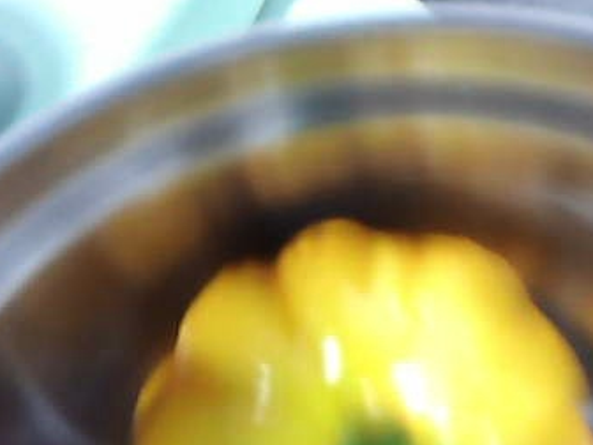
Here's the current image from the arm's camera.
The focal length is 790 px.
Question: Now find how far the spot at pixel column 288, row 32 is from the spot at pixel column 99, row 34. I need it in metres. A rough figure will do. Answer in JSON.
Answer: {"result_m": 0.07}

Question: i need the depth for the spot at pixel column 80, row 382
I need it in metres. A rough figure will do. Answer in JSON.
Answer: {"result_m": 0.12}

Question: Does the gap between the lens and the spot at pixel column 410, row 422 exceed 0.2 meters? Answer in JSON.
Answer: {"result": false}

Question: How far away from the viewer does the spot at pixel column 193, row 415 sit, in metres? A rough figure will do. Answer in JSON.
Answer: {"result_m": 0.12}

Question: Which one is more distant from the lens: the spot at pixel column 336, row 398 or the spot at pixel column 288, row 32? Answer in JSON.
Answer: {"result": "spot at pixel column 336, row 398"}

Question: How far does the camera sit from the spot at pixel column 34, row 278, in metres? A rough figure will do. Answer in JSON.
Answer: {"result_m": 0.10}

Question: Tell me if the spot at pixel column 99, row 34 is nearer to the camera than 0.3 meters. Answer in JSON.
Answer: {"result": true}

